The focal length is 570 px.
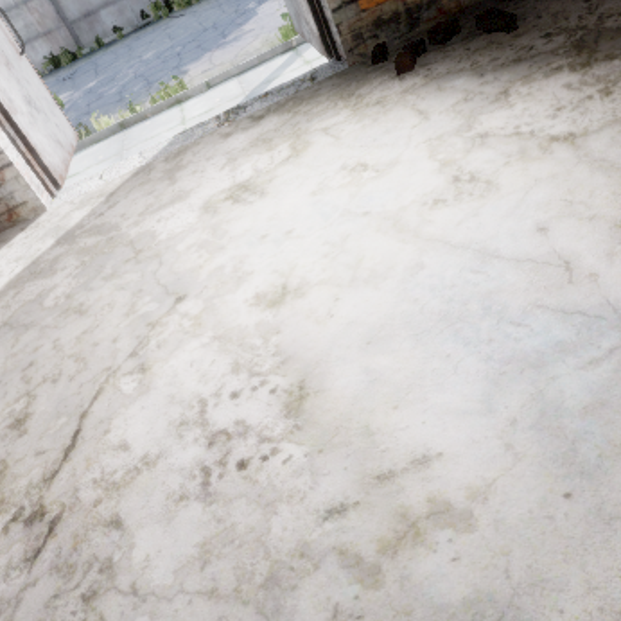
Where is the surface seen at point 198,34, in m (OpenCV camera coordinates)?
(-2.54, -6.21, 12.06)

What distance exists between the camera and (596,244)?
1.92 meters

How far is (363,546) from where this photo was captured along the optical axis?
4.95ft

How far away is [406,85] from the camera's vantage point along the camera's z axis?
3325 mm

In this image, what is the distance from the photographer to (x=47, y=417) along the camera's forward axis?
7.57 feet

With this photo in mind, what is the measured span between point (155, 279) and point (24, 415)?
2.70 ft

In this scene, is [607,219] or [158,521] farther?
[607,219]

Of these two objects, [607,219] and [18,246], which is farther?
[18,246]

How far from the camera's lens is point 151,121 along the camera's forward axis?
8.65 meters

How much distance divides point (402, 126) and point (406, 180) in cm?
54

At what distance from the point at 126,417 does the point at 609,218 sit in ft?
6.02

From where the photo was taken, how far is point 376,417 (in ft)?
5.77

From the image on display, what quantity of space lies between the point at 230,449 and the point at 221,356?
0.43 meters

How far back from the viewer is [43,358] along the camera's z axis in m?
2.62

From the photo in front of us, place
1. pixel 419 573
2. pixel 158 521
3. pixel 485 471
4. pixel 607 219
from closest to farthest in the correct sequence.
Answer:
pixel 419 573
pixel 485 471
pixel 158 521
pixel 607 219

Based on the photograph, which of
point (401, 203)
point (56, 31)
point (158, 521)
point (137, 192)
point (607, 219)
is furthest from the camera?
point (56, 31)

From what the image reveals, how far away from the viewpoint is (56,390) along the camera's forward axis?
2412 mm

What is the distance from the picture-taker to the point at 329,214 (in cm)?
262

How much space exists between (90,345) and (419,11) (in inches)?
121

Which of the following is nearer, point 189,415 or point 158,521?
point 158,521

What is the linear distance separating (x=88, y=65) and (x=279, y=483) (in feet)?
51.1

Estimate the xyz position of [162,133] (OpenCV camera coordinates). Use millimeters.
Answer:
(-2186, -2611, 8021)

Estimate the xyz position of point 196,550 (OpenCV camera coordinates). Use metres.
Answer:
(-0.32, 0.64, 1.66)
